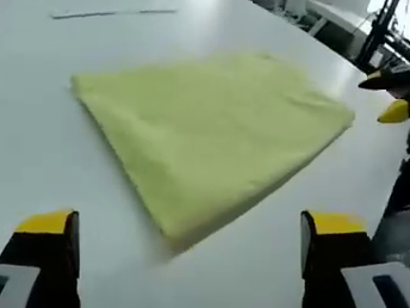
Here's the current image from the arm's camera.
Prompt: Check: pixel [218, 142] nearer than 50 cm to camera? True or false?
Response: true

